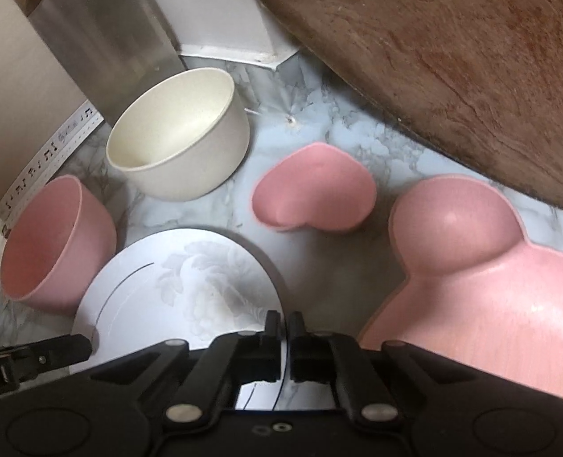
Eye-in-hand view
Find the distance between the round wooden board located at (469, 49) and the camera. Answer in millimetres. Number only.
123

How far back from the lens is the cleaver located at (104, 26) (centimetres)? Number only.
21.8

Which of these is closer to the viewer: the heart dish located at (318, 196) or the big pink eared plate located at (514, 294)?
big pink eared plate

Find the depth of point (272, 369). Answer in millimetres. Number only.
96

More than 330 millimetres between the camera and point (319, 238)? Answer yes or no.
No.

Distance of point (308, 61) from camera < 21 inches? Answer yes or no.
Yes.

